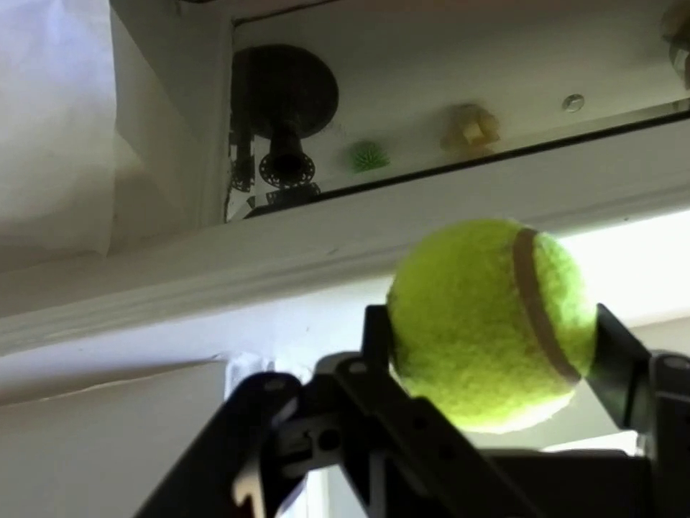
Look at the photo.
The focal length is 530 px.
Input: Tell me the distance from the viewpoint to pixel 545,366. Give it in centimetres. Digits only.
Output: 13.0
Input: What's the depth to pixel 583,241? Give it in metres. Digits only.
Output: 0.186
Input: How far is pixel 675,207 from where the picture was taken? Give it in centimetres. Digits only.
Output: 17.9
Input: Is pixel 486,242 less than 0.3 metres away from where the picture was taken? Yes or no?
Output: yes
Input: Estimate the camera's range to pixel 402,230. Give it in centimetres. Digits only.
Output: 21.1
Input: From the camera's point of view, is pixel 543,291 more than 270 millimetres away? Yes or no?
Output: no
